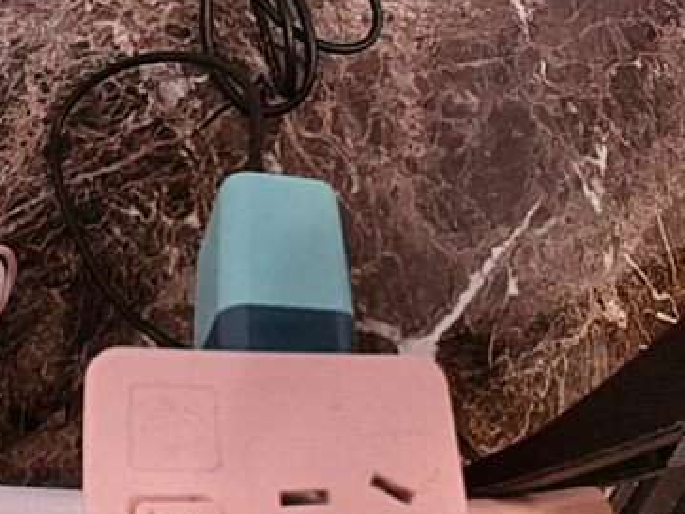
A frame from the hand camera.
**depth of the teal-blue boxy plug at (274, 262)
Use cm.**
The distance from the camera to the teal-blue boxy plug at (274, 262) is 12.1 cm.

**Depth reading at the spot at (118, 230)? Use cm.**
The camera is separated from the spot at (118, 230) by 20.7 cm.

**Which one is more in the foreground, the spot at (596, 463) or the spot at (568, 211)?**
Of the spot at (568, 211) and the spot at (596, 463), the one nearer the lens is the spot at (596, 463).

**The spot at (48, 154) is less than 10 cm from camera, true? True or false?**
False.

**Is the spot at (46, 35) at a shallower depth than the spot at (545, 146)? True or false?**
True.

